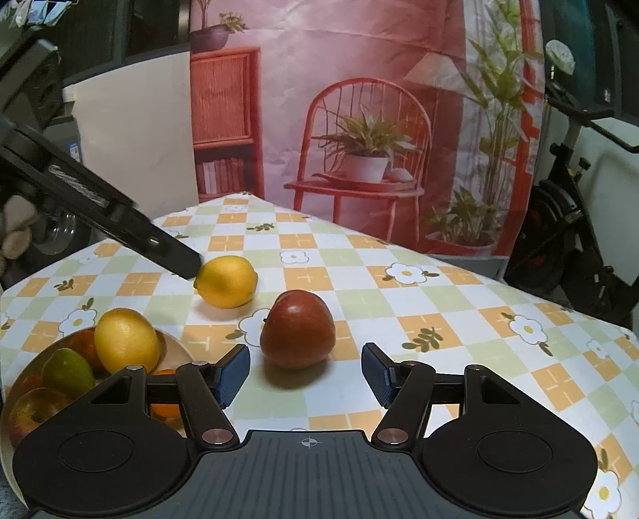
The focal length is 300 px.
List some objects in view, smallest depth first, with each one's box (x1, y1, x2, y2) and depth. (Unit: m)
1. green fruit: [42, 348, 95, 398], 0.159 m
2. yellow lemon: [95, 308, 161, 373], 0.193 m
3. orange fruit: [70, 329, 104, 373], 0.200 m
4. red apple: [260, 290, 335, 369], 0.218 m
5. round fruit bowl: [0, 329, 194, 502], 0.224 m
6. yellow lemon: [194, 256, 258, 309], 0.285 m

